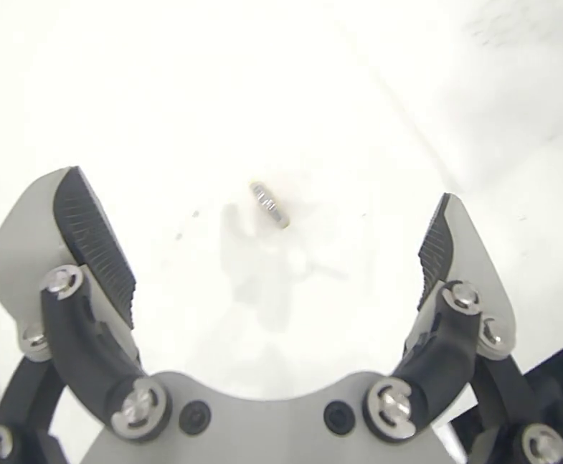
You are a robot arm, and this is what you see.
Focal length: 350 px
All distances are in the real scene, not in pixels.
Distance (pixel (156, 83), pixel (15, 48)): 5.5 inches
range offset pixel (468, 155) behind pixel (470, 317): 7.8 inches
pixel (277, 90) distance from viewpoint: 11.0 inches
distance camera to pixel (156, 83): 11.1 inches
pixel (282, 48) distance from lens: 10.9 inches
